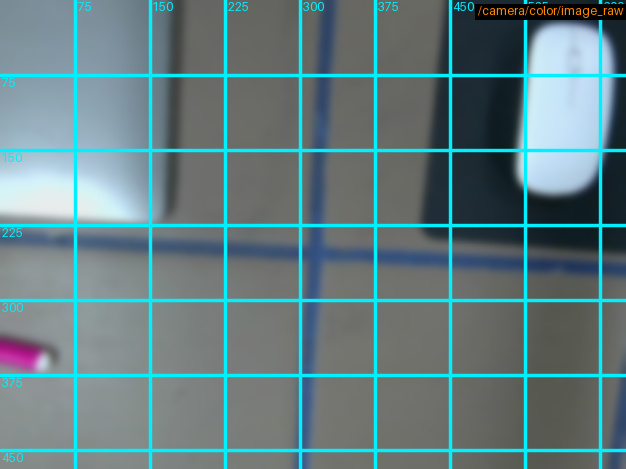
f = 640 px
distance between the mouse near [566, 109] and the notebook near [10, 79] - 37.2 centimeters
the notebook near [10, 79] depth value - 43.5 centimeters
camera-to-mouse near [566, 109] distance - 42.9 centimeters
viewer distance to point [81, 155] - 44.2 centimeters
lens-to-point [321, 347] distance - 46.7 centimeters
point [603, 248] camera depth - 46.3 centimeters
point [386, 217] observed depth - 45.8 centimeters
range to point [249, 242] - 45.7 centimeters
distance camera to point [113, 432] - 47.1 centimeters
